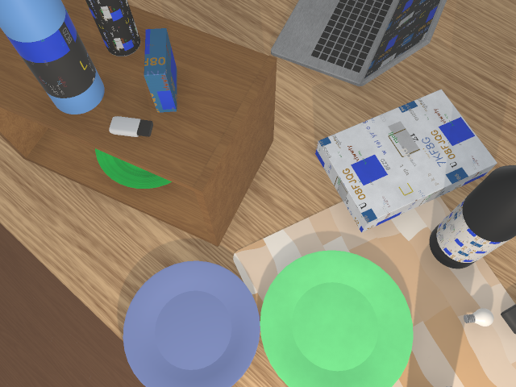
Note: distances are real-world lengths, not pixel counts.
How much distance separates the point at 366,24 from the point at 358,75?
0.468ft

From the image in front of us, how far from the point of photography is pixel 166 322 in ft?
2.624

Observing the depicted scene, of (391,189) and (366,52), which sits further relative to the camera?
(366,52)

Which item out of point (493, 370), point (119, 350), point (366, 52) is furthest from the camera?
point (119, 350)

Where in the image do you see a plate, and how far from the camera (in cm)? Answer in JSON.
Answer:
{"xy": [336, 323], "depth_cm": 79.5}

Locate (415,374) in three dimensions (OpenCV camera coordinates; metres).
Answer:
(0.257, 0.296, 0.765)

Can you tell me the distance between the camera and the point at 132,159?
0.649 m

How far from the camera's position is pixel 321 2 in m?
1.077

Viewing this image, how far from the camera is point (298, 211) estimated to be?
88.3cm

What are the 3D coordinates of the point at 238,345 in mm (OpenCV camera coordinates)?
(-33, 252, 778)

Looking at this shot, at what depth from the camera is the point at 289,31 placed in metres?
1.043

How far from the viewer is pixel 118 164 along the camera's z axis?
35.49 inches

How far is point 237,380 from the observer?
743 millimetres

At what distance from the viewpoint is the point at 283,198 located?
0.894 metres

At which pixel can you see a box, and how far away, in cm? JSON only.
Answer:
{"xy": [403, 159], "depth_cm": 86.4}

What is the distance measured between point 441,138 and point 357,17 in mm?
363

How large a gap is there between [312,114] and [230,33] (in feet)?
0.914

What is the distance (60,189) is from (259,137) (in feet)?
1.325

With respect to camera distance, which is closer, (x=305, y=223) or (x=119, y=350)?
(x=305, y=223)
